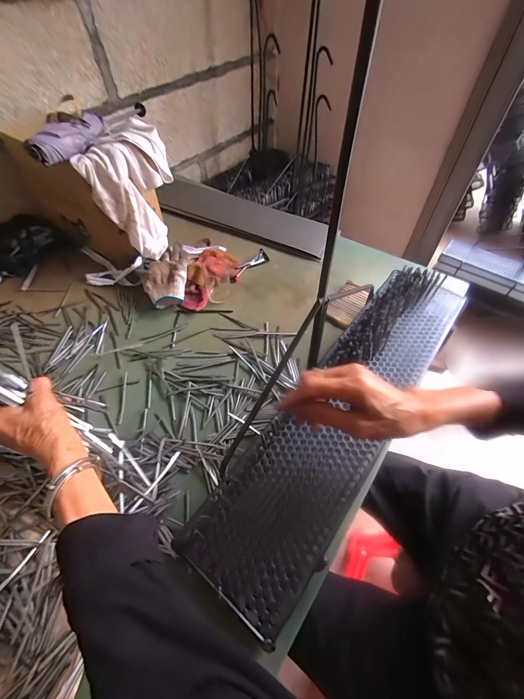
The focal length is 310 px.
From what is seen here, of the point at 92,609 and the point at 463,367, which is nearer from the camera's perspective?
the point at 92,609

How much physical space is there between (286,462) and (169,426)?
22.9cm

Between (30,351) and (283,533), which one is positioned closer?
(283,533)

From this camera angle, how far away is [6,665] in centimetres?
34.8

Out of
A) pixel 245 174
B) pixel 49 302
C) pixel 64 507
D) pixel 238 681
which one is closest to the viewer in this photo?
pixel 238 681

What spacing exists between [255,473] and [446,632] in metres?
0.280

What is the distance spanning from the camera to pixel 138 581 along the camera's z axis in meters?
0.234

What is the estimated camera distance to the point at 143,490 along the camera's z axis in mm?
446

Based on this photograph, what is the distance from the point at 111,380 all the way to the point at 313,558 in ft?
1.486

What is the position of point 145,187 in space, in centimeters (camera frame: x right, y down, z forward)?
(-25.6, -35.6, 67.7)

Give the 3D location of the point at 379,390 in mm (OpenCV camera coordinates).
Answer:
(112, 40, 296)

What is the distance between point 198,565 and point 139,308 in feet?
1.735

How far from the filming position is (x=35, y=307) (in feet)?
2.312

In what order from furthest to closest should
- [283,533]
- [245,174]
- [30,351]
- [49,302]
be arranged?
1. [245,174]
2. [49,302]
3. [30,351]
4. [283,533]

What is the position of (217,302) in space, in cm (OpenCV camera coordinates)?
(-10.2, -10.5, 70.1)

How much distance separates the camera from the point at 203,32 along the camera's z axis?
3.464 feet

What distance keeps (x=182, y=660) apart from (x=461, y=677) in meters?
0.329

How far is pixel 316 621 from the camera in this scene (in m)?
0.450

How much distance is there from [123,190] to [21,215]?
1.237 feet

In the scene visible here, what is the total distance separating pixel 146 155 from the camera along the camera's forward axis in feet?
2.112

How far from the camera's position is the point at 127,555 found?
0.828 ft

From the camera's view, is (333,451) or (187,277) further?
(187,277)

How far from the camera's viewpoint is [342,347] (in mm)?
472
